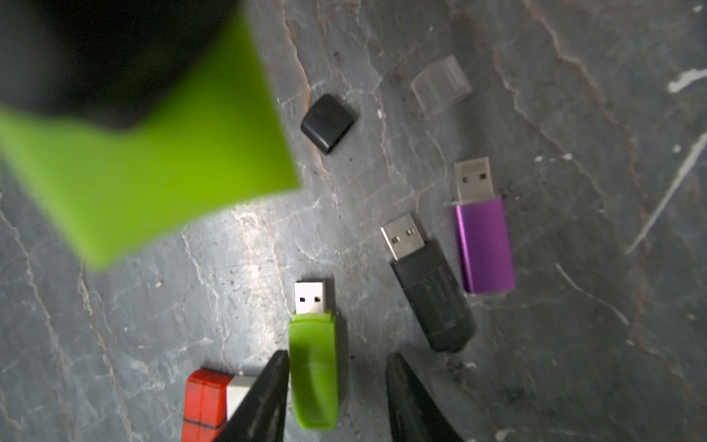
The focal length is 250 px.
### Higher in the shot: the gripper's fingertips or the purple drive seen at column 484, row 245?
In the shot, the purple drive seen at column 484, row 245 appears higher than the gripper's fingertips.

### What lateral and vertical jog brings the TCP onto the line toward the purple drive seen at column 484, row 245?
Shift it 5.1 centimeters right and 4.1 centimeters up.

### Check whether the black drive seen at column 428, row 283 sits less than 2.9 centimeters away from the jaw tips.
No.

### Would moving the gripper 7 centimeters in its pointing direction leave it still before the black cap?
No.

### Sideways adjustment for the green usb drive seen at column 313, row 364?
Something like 1.1 centimeters left.

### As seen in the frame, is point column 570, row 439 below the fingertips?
Yes.

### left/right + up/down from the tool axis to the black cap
Move the gripper 0.5 centimeters left and 7.7 centimeters up.

